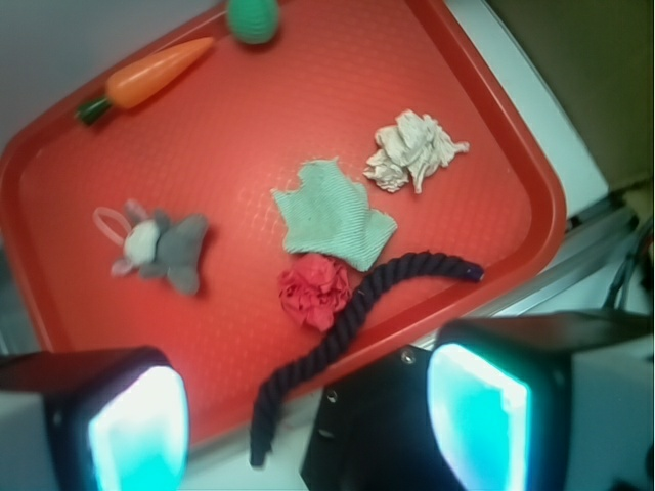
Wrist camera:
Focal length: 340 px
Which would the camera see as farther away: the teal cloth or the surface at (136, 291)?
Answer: surface at (136, 291)
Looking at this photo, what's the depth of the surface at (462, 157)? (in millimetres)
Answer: 252
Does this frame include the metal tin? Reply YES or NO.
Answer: NO.
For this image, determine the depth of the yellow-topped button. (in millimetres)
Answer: Yellow-topped button not found.
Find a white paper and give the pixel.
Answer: (413, 149)
